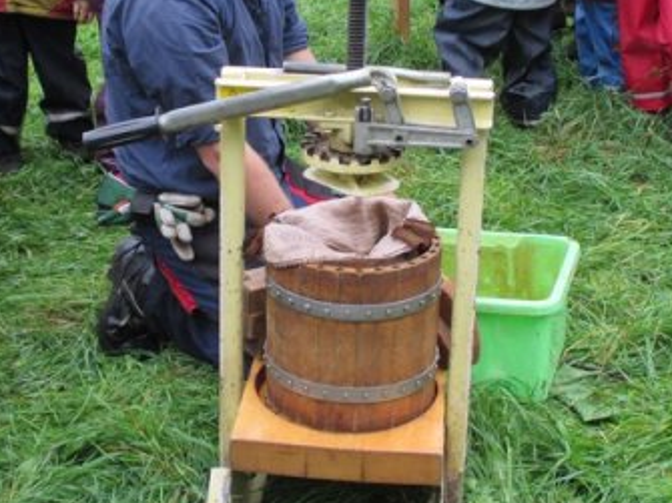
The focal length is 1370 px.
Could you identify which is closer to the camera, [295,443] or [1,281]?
[295,443]

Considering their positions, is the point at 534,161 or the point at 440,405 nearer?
the point at 440,405

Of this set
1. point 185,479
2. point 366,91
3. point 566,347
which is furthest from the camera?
point 566,347

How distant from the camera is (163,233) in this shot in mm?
3846

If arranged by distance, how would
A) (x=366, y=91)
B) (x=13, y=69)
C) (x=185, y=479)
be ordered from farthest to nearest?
(x=13, y=69)
(x=185, y=479)
(x=366, y=91)

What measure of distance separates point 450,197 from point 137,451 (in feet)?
7.17

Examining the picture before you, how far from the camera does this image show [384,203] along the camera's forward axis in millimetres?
3276

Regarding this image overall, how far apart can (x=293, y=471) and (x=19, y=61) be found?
10.7 ft

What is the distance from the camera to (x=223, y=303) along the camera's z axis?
3.15 m

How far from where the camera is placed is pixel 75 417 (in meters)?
3.84

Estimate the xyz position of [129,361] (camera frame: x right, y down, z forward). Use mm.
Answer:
(-621, 331, 4137)

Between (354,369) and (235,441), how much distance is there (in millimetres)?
314

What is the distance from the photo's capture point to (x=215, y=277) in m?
3.91

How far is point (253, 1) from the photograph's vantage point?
3916 mm

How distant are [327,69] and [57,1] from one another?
290cm

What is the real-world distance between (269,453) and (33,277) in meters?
2.08

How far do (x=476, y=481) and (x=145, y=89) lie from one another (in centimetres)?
135

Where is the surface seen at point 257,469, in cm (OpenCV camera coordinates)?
(-18, 49, 310)

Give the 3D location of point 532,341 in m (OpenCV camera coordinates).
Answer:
(0.54, 0.25, 3.80)

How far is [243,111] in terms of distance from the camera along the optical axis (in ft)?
8.93

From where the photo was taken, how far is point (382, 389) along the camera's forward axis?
121 inches

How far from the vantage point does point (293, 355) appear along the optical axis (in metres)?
3.08
